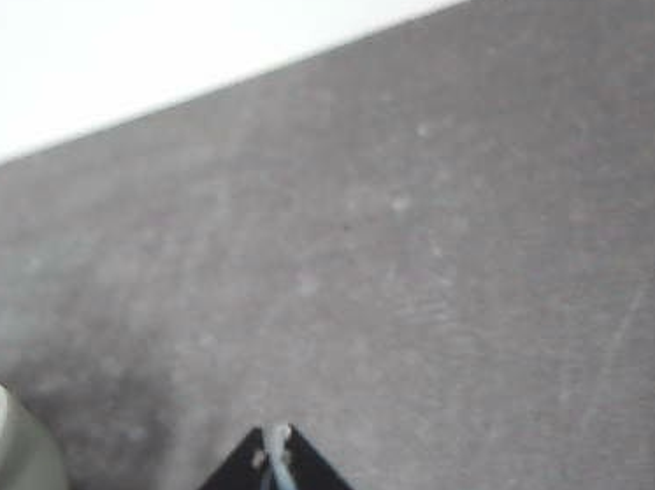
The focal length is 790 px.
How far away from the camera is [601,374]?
0.38 metres

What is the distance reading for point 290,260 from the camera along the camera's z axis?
0.54 metres

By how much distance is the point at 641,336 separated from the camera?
38.7cm

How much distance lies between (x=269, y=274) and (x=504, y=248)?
0.16 m

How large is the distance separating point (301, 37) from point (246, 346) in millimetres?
381

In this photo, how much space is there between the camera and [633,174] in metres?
0.47

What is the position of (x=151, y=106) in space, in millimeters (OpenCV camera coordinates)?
(-182, -144, 822)

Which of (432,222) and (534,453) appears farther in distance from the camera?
(432,222)

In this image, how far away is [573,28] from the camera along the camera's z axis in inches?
24.30

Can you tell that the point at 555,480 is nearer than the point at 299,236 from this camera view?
Yes

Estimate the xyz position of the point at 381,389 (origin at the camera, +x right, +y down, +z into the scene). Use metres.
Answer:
(0.029, 0.077, 0.421)

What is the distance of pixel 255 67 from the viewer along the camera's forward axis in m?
0.79

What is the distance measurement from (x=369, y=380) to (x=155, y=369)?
15.4 centimetres

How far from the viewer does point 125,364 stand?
518mm

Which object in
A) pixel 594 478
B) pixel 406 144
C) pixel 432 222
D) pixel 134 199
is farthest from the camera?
pixel 134 199

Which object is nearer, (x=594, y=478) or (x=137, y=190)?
(x=594, y=478)

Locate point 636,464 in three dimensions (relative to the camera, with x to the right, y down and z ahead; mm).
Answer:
(130, 93, 339)

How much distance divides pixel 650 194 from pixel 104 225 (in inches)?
16.81

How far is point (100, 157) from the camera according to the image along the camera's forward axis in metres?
0.78

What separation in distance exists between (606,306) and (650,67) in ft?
0.69

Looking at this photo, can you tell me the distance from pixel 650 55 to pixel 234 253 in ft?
1.02

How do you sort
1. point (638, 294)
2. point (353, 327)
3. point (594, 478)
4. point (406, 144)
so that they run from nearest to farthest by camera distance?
point (594, 478), point (638, 294), point (353, 327), point (406, 144)

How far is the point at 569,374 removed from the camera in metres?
0.38
